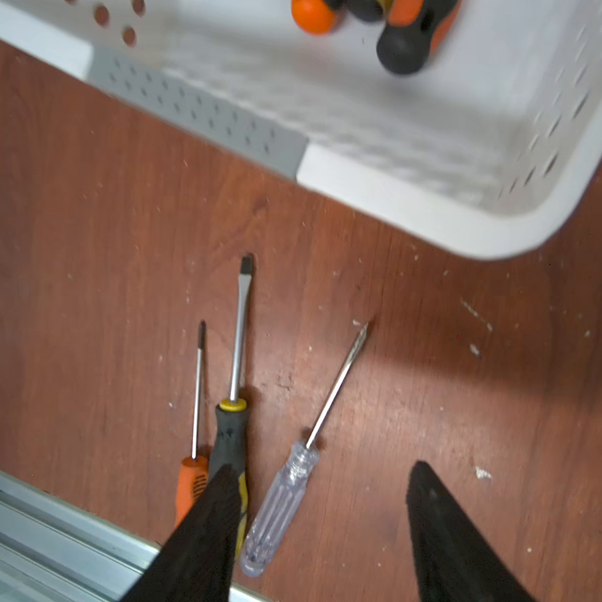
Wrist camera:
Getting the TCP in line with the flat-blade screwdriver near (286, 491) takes 19 mm left and 83 mm down.
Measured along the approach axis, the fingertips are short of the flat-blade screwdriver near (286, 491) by 55 mm.
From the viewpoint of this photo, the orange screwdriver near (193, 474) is 192 mm away.
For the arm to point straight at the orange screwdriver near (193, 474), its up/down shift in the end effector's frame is 86 mm down.
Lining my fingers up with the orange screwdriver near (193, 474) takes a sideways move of 71 mm left.
